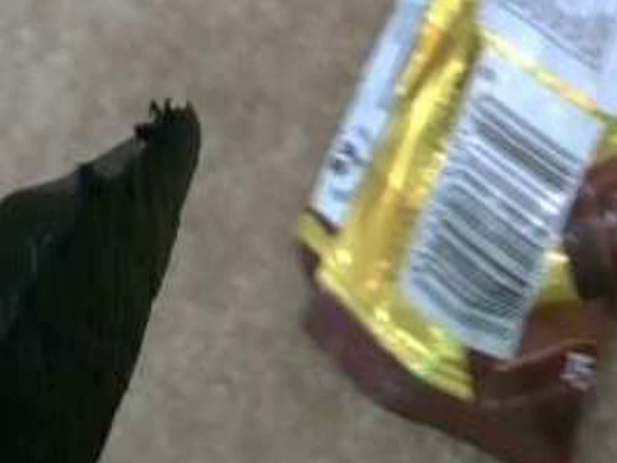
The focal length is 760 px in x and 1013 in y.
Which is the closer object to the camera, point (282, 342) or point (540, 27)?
point (540, 27)

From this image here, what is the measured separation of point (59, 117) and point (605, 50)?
0.168 metres

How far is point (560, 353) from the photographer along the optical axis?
14.4 cm

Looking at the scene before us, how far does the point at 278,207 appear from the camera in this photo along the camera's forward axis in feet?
0.630

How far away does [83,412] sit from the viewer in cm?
9.6

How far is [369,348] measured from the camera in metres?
0.160

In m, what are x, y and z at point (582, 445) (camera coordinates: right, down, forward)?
(0.054, 0.032, 0.144)

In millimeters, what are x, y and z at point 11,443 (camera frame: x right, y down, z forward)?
(-29, 16, 83)

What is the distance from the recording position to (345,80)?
0.185 m

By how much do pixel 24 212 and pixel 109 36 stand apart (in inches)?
5.65

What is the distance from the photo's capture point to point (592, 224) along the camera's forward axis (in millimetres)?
138

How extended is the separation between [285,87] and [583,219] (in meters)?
0.086

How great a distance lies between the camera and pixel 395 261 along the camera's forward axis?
154mm

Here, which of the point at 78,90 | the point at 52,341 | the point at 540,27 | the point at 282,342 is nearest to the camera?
the point at 52,341

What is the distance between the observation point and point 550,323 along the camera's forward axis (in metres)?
0.143

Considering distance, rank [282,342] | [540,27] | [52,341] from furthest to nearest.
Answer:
[282,342]
[540,27]
[52,341]

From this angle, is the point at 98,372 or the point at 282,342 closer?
the point at 98,372

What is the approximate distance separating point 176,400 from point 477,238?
94 millimetres

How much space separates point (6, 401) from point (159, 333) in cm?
12.7

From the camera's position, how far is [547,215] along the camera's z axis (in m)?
0.139

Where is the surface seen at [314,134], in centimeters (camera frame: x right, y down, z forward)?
(0.3, -1.8, 18.9)

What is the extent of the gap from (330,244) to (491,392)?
43 mm

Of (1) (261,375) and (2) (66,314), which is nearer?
(2) (66,314)
